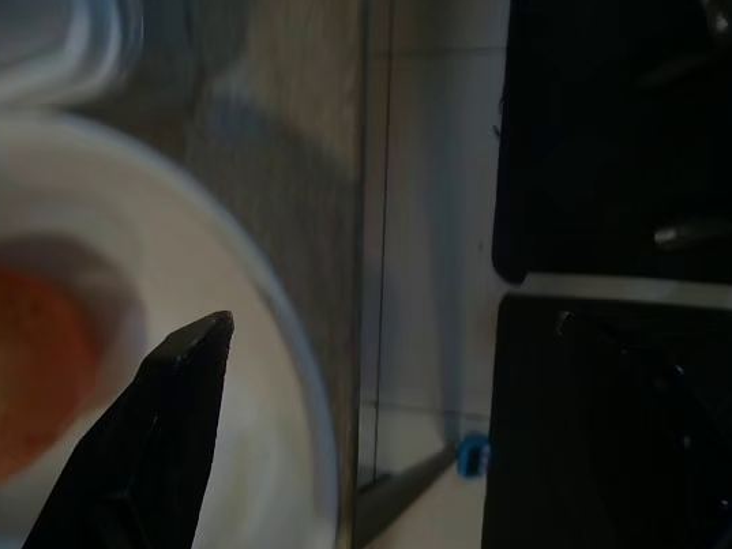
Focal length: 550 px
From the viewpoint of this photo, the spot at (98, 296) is 14 cm away.
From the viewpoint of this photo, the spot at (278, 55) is 16 cm away.
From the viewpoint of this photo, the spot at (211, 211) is 11 cm away.
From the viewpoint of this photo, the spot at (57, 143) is 11 cm away.
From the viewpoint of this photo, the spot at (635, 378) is 8 cm away.
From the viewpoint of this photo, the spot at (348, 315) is 13 cm away.
